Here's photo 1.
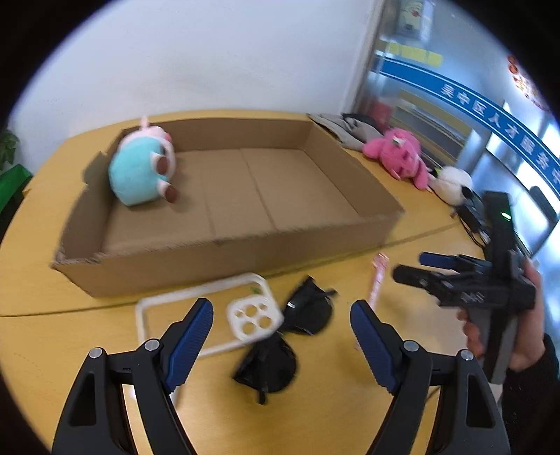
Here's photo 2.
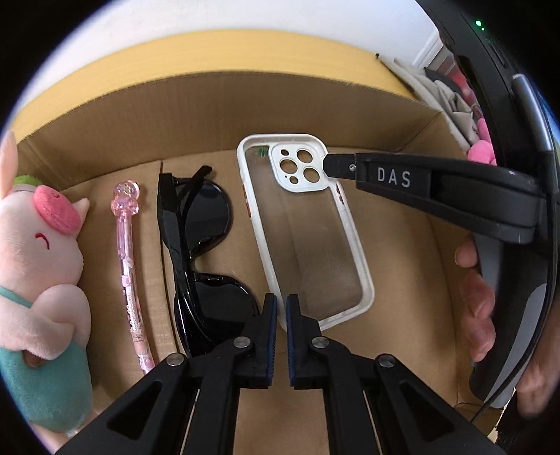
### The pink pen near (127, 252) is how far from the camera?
4.5 inches.

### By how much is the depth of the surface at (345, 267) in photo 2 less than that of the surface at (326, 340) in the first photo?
1.8 inches.

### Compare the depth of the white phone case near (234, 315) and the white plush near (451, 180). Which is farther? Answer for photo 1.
The white plush.

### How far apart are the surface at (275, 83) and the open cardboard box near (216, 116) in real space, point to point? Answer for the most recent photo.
2.0 inches.

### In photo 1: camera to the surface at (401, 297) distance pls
10.2 inches.

